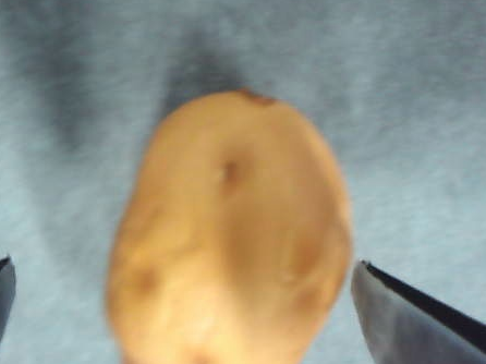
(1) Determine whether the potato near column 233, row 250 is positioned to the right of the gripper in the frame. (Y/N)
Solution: Y
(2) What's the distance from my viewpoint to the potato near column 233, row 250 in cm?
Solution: 12.0 cm
